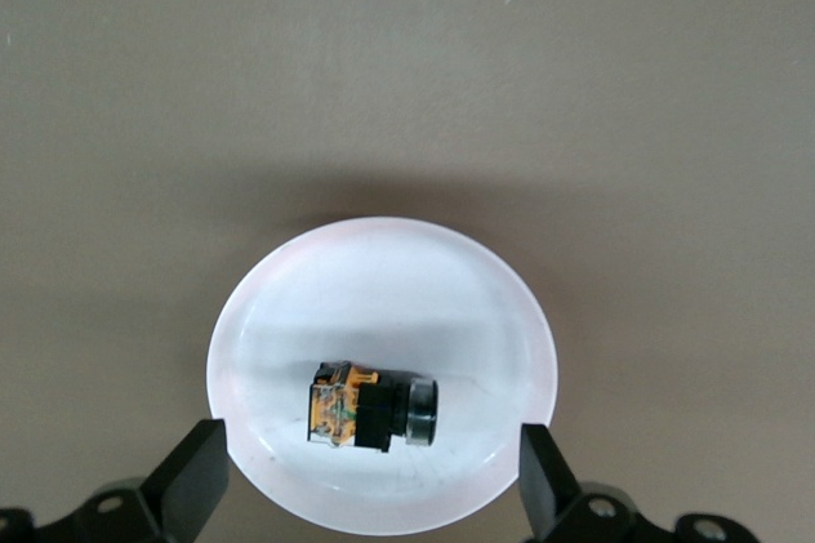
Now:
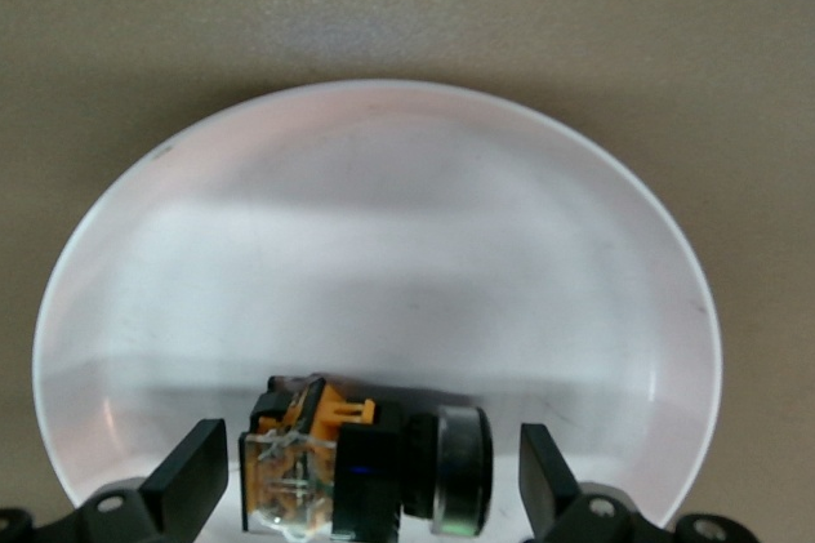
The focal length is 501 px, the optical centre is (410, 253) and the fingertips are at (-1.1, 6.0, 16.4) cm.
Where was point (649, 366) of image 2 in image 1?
[526, 356]
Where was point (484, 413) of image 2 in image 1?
[435, 381]
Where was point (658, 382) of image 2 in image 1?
[531, 364]
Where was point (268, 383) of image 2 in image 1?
[320, 365]
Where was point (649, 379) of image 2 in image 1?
[526, 363]
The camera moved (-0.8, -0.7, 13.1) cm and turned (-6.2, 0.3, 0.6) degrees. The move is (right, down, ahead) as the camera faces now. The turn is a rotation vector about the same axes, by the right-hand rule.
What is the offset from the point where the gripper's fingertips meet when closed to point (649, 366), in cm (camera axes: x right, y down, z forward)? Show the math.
Same point in image 1: (526, 356)
Lens distortion: small
Without the rotation = (526, 356) rotated by (6.2, -0.3, -0.6) degrees = (522, 299)
Shift in x = 522 − 649 = -127 px
Pixels from centre = 522 − 410 = 112 px
Depth = (focal length × move right − pixels from centre × move ahead) / shift = (501 × (-0.8) − 112 × 13.1) / (-127) = (-400.8 − 1467.2) / (-127) = -1868 / (-127) = 14.7 cm
Right of the camera = (x − centre x) × depth / focal length = (649 − 410) × 14.7 / 501 = 7.0 cm
Down from the camera = (y − centre y) × depth / focal length = (366 − 253) × 14.7 / 501 = 3.3 cm
Offset = (right, down, depth) − fingertips = (7.0, 3.3, 14.7) − (-1.1, 6.0, 16.4) = (8.1, -2.7, -1.7) cm
Would the fingertips close on that exact spot? no
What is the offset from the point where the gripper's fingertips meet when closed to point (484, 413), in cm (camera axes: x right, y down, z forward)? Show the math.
Same point in image 1: (435, 381)
Lens distortion: small
Without the rotation = (435, 381) rotated by (6.2, -0.3, -0.6) degrees = (433, 324)
Shift in y = 324 − 413 = -89 px
Pixels from centre = 324 − 253 = 71 px
Depth = (focal length × move down − pixels from centre × move ahead) / shift = (501 × (-0.7) − 71 × 13.1) / (-89) = (-350.7 − 930.1) / (-89) = -1280.8 / (-89) = 14.4 cm
Right of the camera = (x − centre x) × depth / focal length = (484 − 410) × 14.4 / 501 = 2.1 cm
Down from the camera = (y − centre y) × depth / focal length = (413 − 253) × 14.4 / 501 = 4.6 cm
Offset = (right, down, depth) − fingertips = (2.1, 4.6, 14.4) − (-1.1, 6.0, 16.4) = (3.2, -1.4, -2.0) cm
Would the fingertips close on that exact spot? maybe
